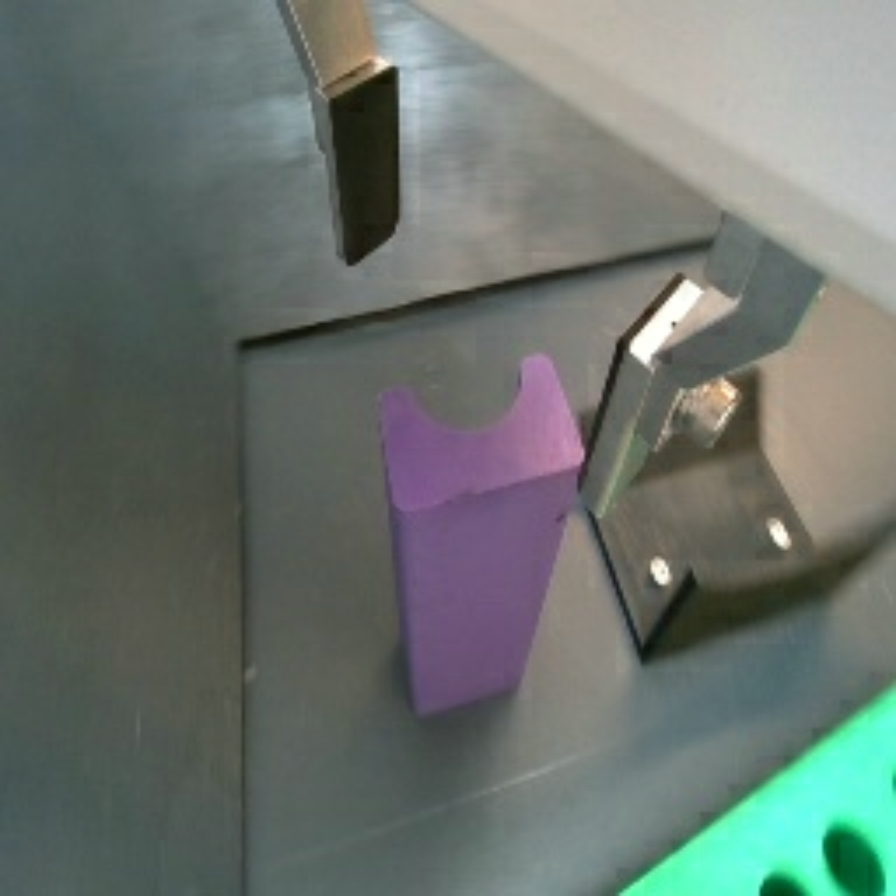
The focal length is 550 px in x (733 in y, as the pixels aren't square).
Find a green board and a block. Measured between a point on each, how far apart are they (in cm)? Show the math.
Green board: pixel (827, 827), depth ≈ 21.1 cm
Block: pixel (477, 516), depth ≈ 17.0 cm
Offset across the image ≈ 16.8 cm
Depth offset = 21.1 - 17.0 = 4.1 cm
Distance = √(offset across the image² + depth offset²) = √(16.8² + 4.1²) = 17.3 cm
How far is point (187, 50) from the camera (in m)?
0.368
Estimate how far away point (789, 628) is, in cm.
29.9
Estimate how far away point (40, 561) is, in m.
0.227
